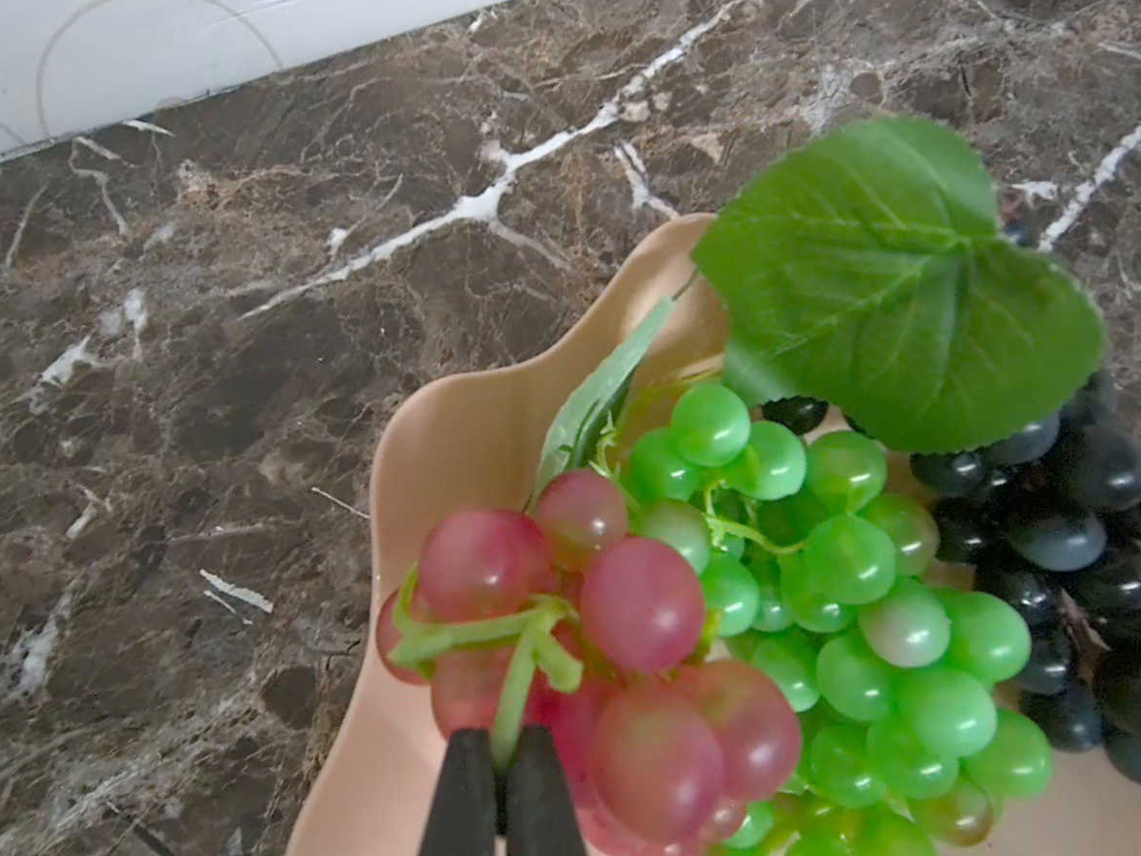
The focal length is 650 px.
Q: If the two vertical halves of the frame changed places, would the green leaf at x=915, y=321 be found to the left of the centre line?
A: Yes
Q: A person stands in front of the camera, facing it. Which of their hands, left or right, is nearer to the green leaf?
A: Left
